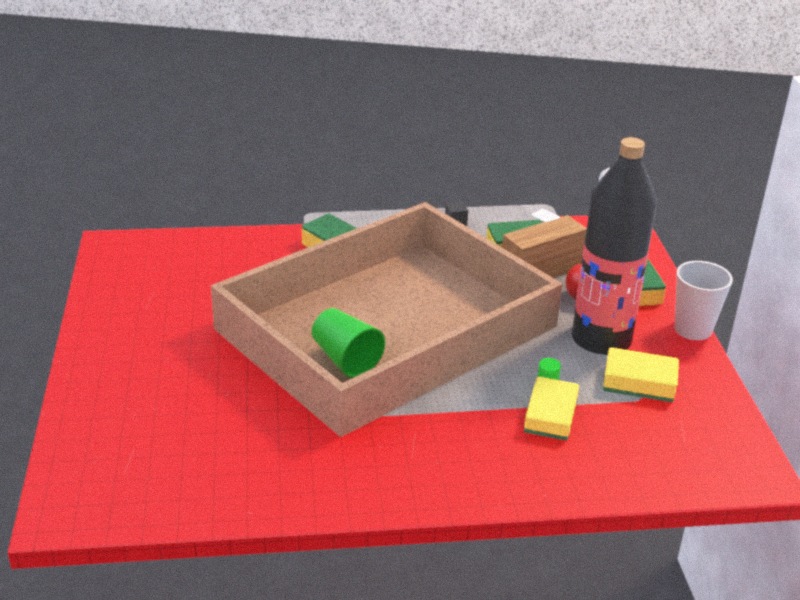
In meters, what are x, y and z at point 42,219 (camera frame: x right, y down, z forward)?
(-1.143, -0.257, 3.599)

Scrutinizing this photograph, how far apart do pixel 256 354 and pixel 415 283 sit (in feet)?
1.010

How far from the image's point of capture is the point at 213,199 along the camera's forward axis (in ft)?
12.270

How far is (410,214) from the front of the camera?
5.815ft

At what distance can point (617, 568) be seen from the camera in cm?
244.0

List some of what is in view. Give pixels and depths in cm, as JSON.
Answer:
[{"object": "cup", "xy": [699, 298], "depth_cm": 158.7}, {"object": "sponge", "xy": [551, 408], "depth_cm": 145.2}]

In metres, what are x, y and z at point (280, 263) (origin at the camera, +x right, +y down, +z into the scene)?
(-0.174, -0.053, 1.635)

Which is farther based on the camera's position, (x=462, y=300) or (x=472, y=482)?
(x=462, y=300)

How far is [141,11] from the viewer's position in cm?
501.5

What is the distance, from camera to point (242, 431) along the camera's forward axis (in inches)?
56.70

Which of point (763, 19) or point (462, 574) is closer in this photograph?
point (462, 574)

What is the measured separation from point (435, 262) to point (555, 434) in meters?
0.438

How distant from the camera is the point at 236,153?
402.3 cm

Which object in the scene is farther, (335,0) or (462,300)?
(335,0)

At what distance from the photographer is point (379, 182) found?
387.4 cm

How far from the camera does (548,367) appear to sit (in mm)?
1508

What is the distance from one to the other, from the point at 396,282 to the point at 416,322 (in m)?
0.110

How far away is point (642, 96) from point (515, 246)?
3.047 m
